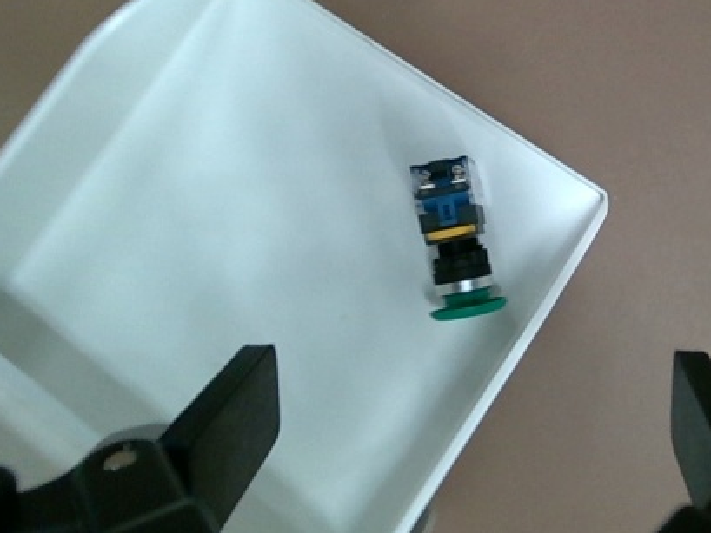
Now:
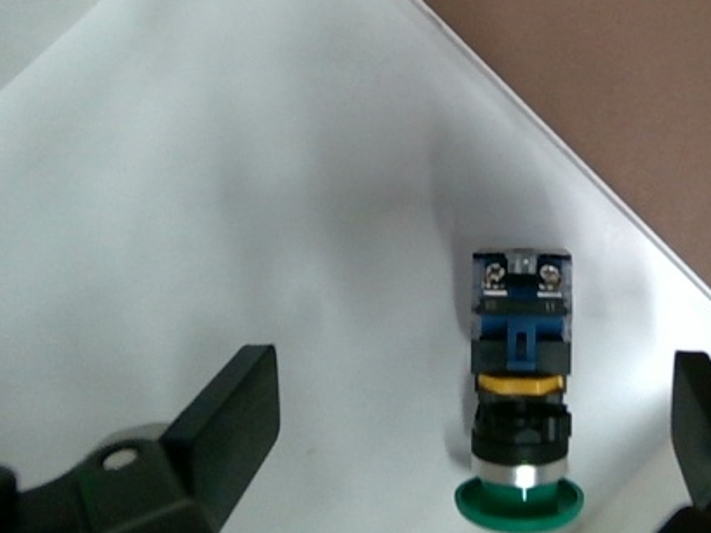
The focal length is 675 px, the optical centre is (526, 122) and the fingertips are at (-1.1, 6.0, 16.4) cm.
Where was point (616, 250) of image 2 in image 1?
[503, 152]
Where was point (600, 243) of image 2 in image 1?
[492, 150]
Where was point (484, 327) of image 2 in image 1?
[424, 206]
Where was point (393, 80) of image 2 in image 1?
[348, 84]
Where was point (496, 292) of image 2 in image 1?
[427, 186]
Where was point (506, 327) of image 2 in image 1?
[436, 203]
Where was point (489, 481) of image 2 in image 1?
[447, 294]
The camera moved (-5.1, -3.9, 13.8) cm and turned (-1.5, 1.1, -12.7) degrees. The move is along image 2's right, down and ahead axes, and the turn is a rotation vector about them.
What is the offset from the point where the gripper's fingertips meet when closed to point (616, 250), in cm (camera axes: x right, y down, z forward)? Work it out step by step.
Same point in image 1: (503, 152)
Lens distortion: small
Corrected for the turn = (503, 152) rotated by (1.5, -1.1, 12.7) degrees = (486, 127)
Disparity in x = 486 - 616 = -130 px
Pixels from centre = 486 - 526 = -40 px
Depth = (focal length * move right - pixels from centre * move ahead) / disparity = (675 * (-5.1) - (-40) * 13.8) / (-130) = (-3442.5 - (-552)) / (-130) = -2890.5 / (-130) = 22.2 cm
Right of the camera = (x - centre x) * depth / focal length = (616 - 526) * 22.2 / 675 = 3.0 cm
Down from the camera = (y - centre y) * depth / focal length = (250 - 122) * 22.2 / 675 = 4.2 cm
Offset = (right, down, depth) - fingertips = (3.0, 4.2, 22.2) - (-1.1, 6.0, 16.4) = (4.1, -1.8, 5.8) cm
Is that point where the fingertips would close? no
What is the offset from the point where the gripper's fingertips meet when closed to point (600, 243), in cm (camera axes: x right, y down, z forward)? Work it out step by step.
Same point in image 1: (492, 150)
Lens distortion: small
Corrected for the turn = (492, 150) rotated by (1.5, -1.1, 12.7) degrees = (476, 123)
Disparity in x = 476 - 600 = -124 px
Pixels from centre = 476 - 526 = -50 px
Depth = (focal length * move right - pixels from centre * move ahead) / disparity = (675 * (-5.1) - (-50) * 13.8) / (-124) = (-3442.5 - (-690)) / (-124) = -2752.5 / (-124) = 22.2 cm
Right of the camera = (x - centre x) * depth / focal length = (600 - 526) * 22.2 / 675 = 2.4 cm
Down from the camera = (y - centre y) * depth / focal length = (243 - 122) * 22.2 / 675 = 4.0 cm
Offset = (right, down, depth) - fingertips = (2.4, 4.0, 22.2) - (-1.1, 6.0, 16.4) = (3.5, -2.0, 5.8) cm
Is that point where the fingertips would close? no
